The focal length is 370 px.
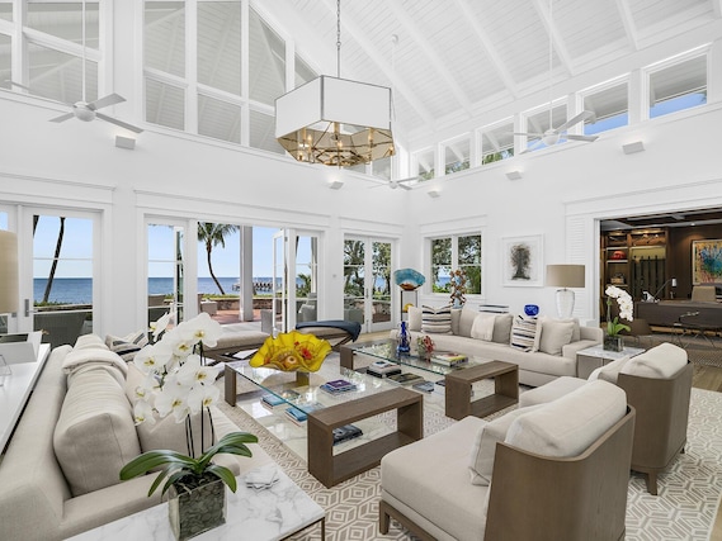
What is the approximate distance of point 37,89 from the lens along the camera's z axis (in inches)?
188

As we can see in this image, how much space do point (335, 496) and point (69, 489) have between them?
4.42 ft

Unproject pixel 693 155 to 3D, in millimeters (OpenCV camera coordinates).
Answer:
(4392, -1527, 4896)

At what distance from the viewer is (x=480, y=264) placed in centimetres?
755

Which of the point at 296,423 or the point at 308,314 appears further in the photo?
the point at 308,314

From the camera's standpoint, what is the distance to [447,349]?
487 centimetres

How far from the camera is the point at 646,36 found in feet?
17.4

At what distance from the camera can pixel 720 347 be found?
6.31 m

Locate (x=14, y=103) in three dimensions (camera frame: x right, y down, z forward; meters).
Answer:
(-4.16, -2.01, 4.46)

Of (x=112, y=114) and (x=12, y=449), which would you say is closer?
(x=12, y=449)

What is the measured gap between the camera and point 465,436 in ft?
6.56

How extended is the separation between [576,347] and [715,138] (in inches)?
135

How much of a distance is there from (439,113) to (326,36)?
2719 millimetres

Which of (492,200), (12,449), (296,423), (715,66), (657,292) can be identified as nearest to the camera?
(12,449)

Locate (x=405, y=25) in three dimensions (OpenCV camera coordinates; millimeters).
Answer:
(752, -4158, 6295)

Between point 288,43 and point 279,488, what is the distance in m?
7.53

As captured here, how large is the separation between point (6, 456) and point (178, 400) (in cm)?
65

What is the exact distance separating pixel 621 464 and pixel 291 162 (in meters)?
6.45

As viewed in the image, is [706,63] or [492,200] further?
[492,200]

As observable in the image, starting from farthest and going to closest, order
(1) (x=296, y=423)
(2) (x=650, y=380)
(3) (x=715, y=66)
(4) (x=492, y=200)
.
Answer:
(4) (x=492, y=200) → (3) (x=715, y=66) → (1) (x=296, y=423) → (2) (x=650, y=380)

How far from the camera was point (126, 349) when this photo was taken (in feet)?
11.4

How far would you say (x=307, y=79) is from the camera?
742 cm

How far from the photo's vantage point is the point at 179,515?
1145 mm
